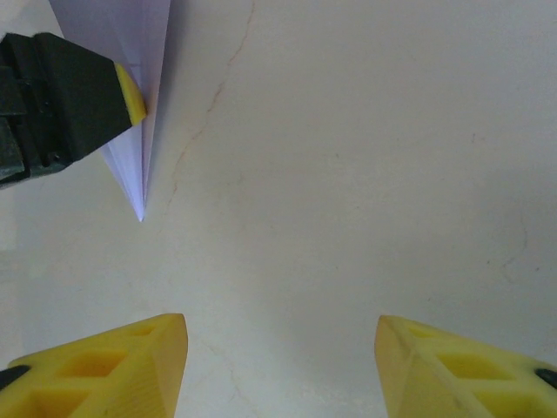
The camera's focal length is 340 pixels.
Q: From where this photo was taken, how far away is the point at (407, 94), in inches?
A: roughly 5.3 in
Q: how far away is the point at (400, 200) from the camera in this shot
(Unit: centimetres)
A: roughly 13.7 cm
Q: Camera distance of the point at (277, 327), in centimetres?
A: roughly 17.1 cm
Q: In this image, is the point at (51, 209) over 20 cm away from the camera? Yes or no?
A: yes
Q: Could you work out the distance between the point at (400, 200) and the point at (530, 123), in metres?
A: roughly 0.049 m
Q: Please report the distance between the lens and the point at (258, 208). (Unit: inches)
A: roughly 6.9 in
